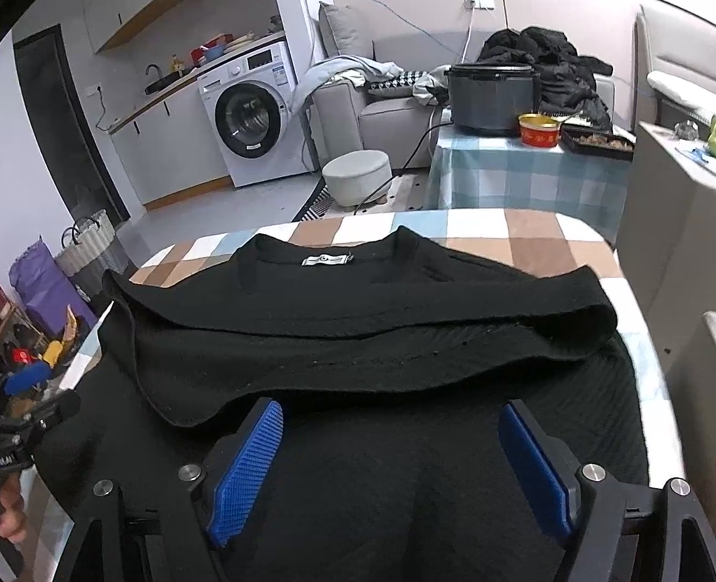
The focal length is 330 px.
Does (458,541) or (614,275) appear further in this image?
(614,275)

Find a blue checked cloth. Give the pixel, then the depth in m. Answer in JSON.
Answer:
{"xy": [517, 179], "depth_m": 0.856}

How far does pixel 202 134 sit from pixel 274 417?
278.5 cm

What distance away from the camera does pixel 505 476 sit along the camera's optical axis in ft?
0.487

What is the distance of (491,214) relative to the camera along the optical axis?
1.238 ft

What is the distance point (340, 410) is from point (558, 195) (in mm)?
944

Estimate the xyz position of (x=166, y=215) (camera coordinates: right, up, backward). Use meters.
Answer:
(-1.716, 0.703, -2.556)

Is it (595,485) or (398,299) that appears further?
(398,299)

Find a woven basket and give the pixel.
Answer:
[89, 244]

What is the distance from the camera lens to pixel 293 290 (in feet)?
1.086

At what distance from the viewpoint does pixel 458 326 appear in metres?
0.201

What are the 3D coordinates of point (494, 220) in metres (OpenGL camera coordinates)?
(0.161, 0.087, -0.368)

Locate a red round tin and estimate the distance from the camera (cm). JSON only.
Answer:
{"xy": [539, 133], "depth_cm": 76.4}

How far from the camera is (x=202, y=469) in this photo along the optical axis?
0.235 feet

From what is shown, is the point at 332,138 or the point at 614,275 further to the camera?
the point at 332,138

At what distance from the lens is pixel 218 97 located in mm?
1889

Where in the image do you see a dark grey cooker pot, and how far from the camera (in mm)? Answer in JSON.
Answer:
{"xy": [490, 103], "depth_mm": 853}

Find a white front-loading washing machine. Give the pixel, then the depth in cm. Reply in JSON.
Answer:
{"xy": [251, 114], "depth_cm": 199.2}

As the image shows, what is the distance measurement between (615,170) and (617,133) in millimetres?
241

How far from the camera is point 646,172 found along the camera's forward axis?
0.507 meters

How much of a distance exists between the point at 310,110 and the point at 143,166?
1965 mm

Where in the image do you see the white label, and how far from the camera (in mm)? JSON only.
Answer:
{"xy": [327, 260], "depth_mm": 362}

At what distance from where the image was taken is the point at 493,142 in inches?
33.92
